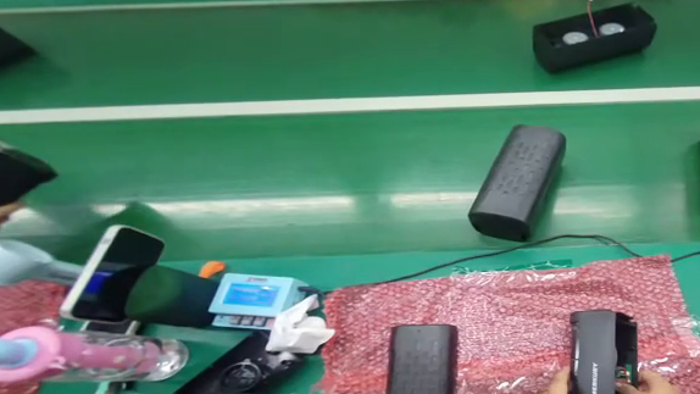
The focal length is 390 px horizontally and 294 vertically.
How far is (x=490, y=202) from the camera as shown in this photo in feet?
1.828

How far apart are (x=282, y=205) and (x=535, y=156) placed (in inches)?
18.00

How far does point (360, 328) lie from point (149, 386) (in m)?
0.334

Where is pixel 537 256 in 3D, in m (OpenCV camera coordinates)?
(0.269, 0.105, 0.559)

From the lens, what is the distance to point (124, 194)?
100.2cm

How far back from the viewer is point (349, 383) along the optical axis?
533 millimetres

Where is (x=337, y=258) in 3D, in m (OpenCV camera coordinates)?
(-0.028, 0.133, 0.726)

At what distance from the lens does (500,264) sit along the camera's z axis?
573mm

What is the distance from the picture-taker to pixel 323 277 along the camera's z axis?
0.724 m

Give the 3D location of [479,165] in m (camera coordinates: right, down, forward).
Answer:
(0.212, -0.086, 0.711)

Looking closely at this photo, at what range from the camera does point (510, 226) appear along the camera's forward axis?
543 mm

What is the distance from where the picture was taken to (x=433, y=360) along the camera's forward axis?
486 mm

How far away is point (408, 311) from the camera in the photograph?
57.7cm

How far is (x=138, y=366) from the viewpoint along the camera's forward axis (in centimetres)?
63.7
